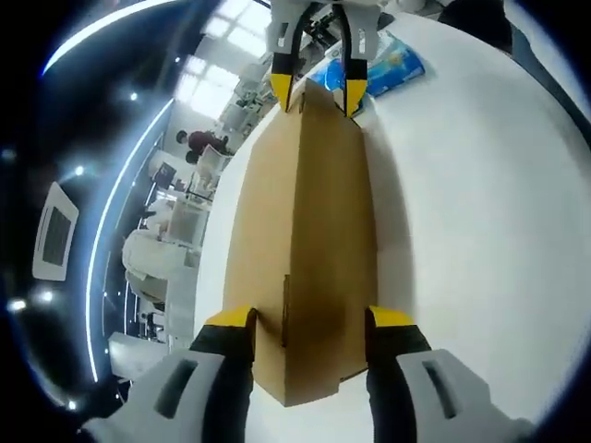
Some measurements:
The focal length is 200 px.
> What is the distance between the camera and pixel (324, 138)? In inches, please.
The camera is 6.6 inches from pixel (324, 138).
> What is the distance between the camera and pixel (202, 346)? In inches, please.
The camera is 2.5 inches from pixel (202, 346).
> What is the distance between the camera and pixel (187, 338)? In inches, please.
The camera is 34.2 inches from pixel (187, 338).
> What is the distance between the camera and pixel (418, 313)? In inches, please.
The camera is 5.1 inches from pixel (418, 313).
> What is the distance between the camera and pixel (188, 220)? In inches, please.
The camera is 68.3 inches from pixel (188, 220).
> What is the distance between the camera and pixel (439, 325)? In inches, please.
The camera is 4.4 inches from pixel (439, 325).
